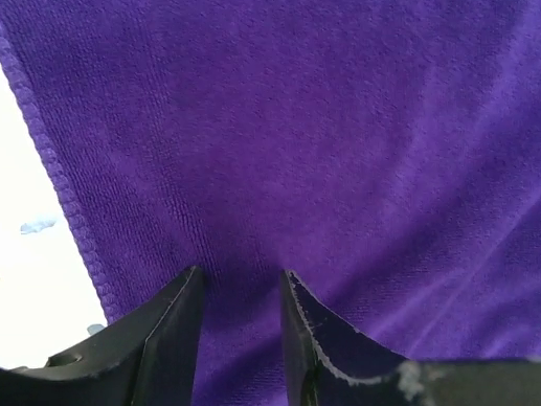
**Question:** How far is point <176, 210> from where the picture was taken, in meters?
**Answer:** About 0.13 m.

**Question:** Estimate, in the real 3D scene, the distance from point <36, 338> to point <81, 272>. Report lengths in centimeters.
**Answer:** About 3 cm.

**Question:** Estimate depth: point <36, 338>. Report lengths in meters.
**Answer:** About 0.14 m.

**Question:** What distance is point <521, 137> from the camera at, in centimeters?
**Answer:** About 16 cm.

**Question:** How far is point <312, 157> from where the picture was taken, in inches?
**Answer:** About 5 in.

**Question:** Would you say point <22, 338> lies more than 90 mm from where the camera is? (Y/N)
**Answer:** Y.

